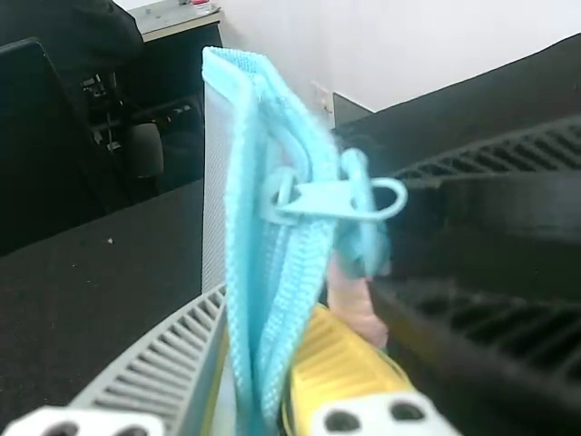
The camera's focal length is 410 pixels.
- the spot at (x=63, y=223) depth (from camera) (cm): 68
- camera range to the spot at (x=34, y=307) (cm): 40
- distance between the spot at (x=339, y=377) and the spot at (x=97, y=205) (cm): 71
